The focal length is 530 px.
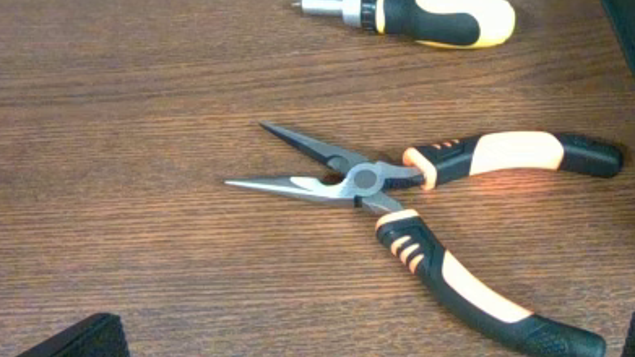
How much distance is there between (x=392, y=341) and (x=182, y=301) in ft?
0.274

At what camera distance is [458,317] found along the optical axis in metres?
0.189

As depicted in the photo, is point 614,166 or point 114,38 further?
point 114,38

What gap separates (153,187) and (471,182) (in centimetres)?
14.1

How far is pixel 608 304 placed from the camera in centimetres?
19.0

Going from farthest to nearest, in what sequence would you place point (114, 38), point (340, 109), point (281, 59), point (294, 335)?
1. point (114, 38)
2. point (281, 59)
3. point (340, 109)
4. point (294, 335)

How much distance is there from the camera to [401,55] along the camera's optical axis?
268 millimetres

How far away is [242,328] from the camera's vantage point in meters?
0.207

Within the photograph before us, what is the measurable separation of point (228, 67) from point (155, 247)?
101 mm

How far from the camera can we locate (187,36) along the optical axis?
0.964 ft

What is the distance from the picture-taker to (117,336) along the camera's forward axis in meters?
0.099

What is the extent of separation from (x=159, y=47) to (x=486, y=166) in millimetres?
184

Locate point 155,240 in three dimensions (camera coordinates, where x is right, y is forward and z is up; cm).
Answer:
(-6.7, 23.2, -2.6)

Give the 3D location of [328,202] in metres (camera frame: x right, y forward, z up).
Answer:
(0.006, 0.229, -0.010)

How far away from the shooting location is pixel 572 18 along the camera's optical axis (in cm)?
26.6

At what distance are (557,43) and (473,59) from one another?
46mm

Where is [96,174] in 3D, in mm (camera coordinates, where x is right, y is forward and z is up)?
(-99, 254, 2)

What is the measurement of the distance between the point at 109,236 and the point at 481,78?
185 mm

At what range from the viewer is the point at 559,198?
215mm

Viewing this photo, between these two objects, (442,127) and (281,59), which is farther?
(281,59)

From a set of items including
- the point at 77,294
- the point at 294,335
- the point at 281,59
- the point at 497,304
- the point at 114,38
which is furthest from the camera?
the point at 114,38

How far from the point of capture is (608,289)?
0.633 ft

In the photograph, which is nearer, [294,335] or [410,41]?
[294,335]
